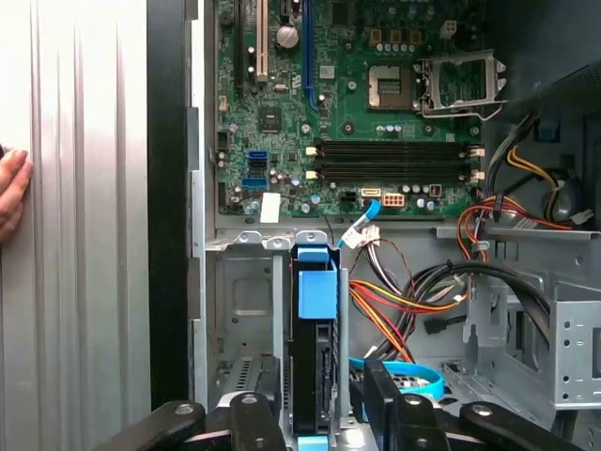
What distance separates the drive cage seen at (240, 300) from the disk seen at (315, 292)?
6.7in
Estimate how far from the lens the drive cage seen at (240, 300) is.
It's about 14.0in away.
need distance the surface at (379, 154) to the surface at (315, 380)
approx 8.2in
